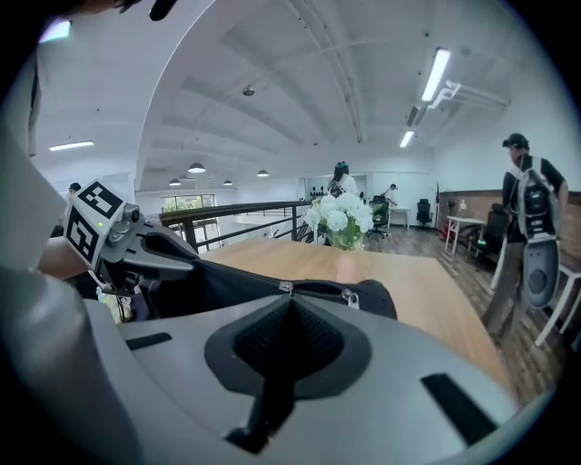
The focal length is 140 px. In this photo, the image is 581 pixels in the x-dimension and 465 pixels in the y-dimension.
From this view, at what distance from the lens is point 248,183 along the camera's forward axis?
20.506 feet

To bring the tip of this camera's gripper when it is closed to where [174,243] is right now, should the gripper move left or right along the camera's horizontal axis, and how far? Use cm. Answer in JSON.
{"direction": "left", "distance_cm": 17.6}

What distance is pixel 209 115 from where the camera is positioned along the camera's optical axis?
9.174 ft

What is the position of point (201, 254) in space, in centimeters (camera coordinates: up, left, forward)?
(-15.1, 52.7, 71.7)

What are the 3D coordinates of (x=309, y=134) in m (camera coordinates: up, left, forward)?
(3.649, -0.677, 4.679)

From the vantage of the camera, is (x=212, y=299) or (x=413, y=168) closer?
(x=212, y=299)

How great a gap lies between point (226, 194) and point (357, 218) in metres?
6.825

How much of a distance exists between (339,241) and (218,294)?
288 mm

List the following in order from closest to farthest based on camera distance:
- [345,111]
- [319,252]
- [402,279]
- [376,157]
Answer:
[402,279] < [319,252] < [345,111] < [376,157]

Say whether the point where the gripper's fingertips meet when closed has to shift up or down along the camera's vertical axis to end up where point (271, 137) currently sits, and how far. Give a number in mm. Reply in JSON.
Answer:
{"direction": "up", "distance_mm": 3612}

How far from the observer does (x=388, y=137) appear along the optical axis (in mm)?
3904

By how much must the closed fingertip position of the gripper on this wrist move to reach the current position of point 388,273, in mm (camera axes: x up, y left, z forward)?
(-120, -379, 345)

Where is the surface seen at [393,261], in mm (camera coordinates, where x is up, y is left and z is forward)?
(-148, -470, 539)

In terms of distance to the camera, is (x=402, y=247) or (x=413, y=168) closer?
(x=402, y=247)

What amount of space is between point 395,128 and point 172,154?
25.312ft

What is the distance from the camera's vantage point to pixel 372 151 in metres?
4.633

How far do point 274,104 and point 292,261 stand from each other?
4238mm

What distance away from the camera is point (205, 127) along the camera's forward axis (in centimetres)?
320.3

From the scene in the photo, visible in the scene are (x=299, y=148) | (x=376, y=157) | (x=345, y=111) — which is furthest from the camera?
(x=299, y=148)

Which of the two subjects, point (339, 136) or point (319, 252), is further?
point (339, 136)

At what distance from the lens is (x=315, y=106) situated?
9.818ft

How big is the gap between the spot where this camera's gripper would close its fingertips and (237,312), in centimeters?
4.5

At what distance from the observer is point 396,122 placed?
2891 mm

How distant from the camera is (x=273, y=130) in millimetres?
4221

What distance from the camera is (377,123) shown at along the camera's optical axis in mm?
3232

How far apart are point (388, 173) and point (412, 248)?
3.416 metres

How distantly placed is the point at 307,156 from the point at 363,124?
2.764 m
